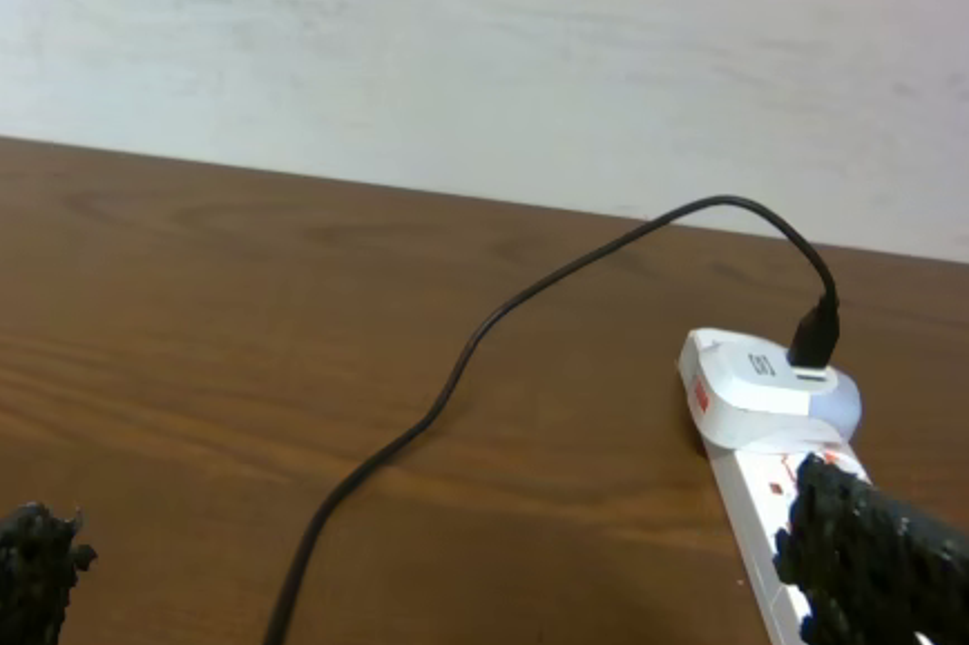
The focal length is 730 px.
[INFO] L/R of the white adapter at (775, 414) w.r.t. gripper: Right.
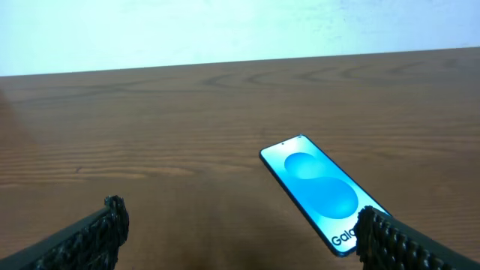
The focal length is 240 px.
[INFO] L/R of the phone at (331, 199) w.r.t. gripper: Right.
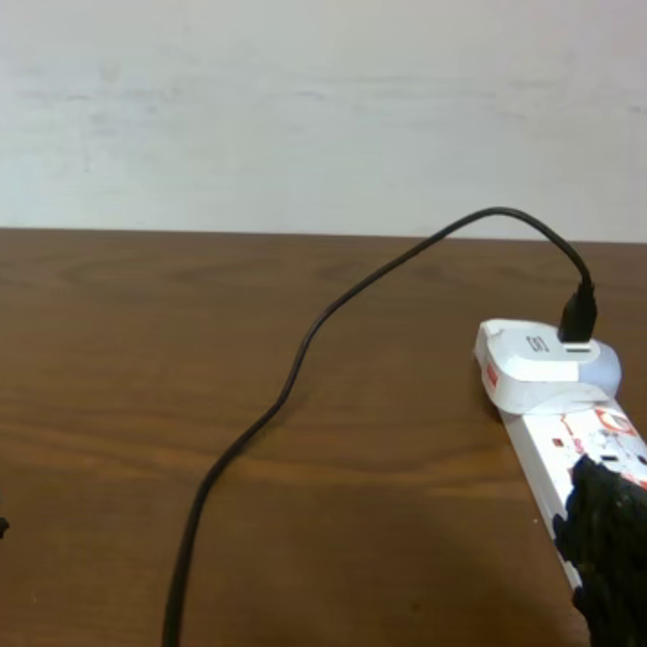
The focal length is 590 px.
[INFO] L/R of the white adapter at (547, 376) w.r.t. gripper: Right.
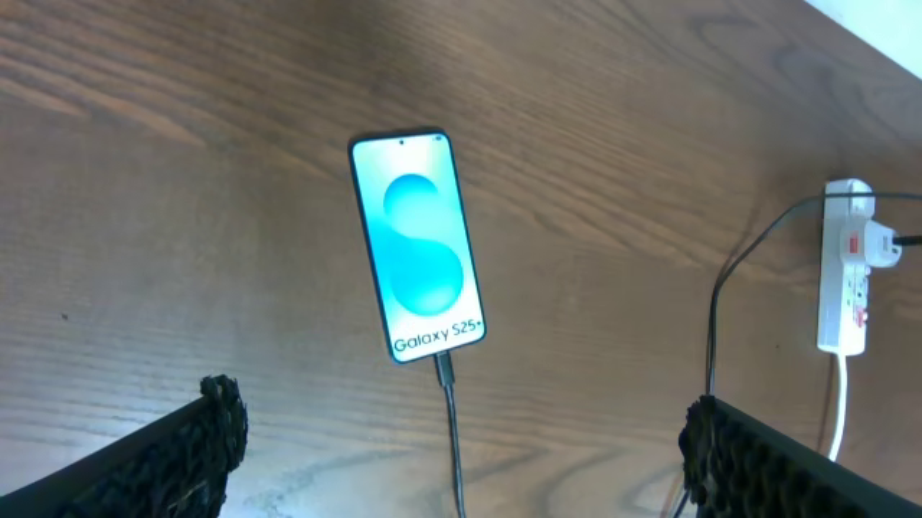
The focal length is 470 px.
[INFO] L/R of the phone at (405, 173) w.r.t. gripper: Left.
